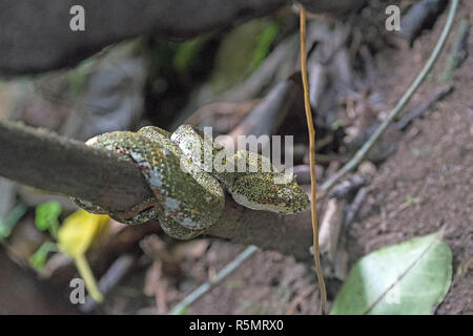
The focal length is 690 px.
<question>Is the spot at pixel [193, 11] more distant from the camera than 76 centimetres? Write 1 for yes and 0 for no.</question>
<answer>0</answer>
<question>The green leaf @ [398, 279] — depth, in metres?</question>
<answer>The green leaf @ [398, 279] sits about 0.357 metres away.</answer>
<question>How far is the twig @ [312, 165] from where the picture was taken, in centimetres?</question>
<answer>33.0 centimetres from the camera.</answer>
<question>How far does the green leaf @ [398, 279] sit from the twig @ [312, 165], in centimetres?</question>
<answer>It's about 8.1 centimetres.</answer>
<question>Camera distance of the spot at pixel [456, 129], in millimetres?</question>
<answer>It's roughly 411 millimetres from the lens.</answer>
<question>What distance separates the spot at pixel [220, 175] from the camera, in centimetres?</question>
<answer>About 34.8 centimetres from the camera.</answer>
